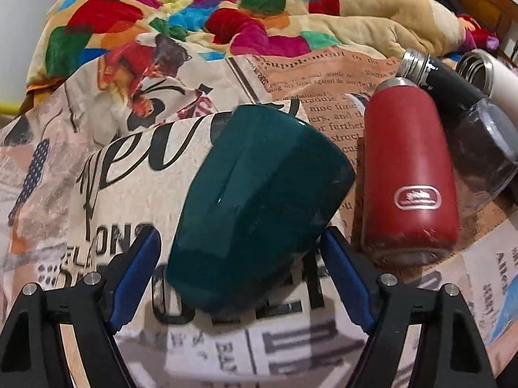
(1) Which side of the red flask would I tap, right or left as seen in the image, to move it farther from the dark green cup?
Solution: left
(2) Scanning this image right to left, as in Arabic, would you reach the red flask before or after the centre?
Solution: before
